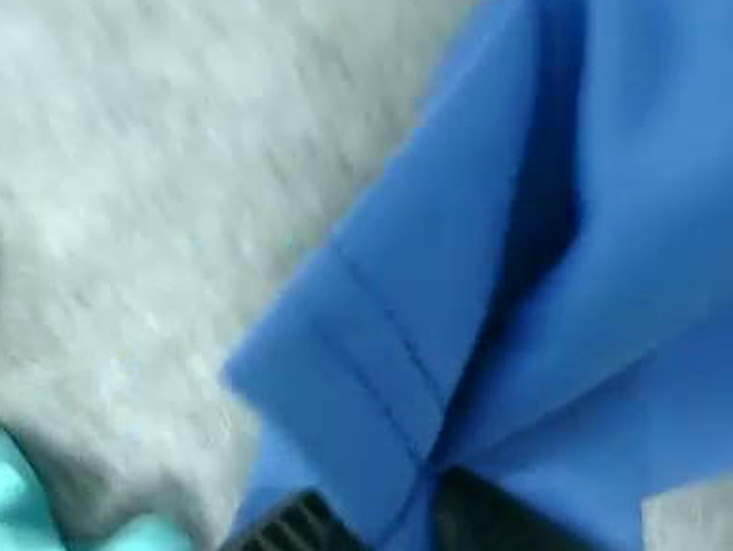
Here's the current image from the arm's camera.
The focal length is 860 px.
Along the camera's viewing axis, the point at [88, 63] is 26 cm out.
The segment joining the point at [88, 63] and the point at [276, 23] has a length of 6 cm.
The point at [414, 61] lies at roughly 24 cm from the camera.
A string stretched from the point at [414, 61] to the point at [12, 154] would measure 12 cm.
